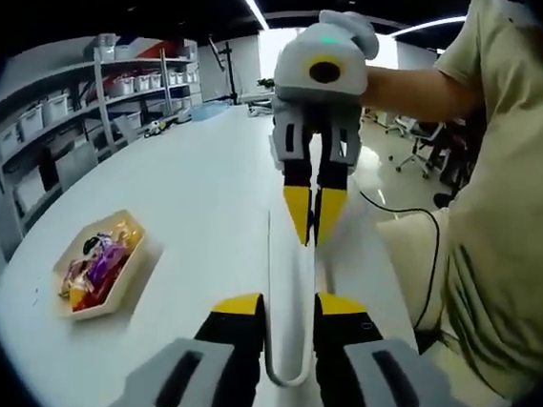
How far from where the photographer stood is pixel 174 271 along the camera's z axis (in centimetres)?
20.4

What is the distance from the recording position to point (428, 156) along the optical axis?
2041mm

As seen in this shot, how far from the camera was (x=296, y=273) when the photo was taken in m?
0.19

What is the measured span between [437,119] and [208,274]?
0.38m

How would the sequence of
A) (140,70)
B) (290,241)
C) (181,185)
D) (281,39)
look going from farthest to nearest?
(281,39) → (140,70) → (181,185) → (290,241)

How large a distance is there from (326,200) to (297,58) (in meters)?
0.11

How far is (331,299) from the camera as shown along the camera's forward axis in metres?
0.10

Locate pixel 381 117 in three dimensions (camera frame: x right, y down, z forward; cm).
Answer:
(227.4, -182.7, 350.3)

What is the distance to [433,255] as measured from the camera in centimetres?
21.6

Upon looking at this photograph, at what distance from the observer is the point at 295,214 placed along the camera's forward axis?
0.15 m

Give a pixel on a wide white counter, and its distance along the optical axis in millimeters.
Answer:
(195, 196), 340 millimeters

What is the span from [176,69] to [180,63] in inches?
6.22

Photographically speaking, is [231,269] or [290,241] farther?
[290,241]

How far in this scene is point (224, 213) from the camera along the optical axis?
0.948 ft

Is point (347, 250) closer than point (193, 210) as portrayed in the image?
Yes

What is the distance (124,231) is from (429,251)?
445 mm

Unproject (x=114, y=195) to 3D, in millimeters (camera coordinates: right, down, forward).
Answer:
(-404, -21, 403)

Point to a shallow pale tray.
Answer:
(104, 307)

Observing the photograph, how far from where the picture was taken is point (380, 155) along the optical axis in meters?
2.28
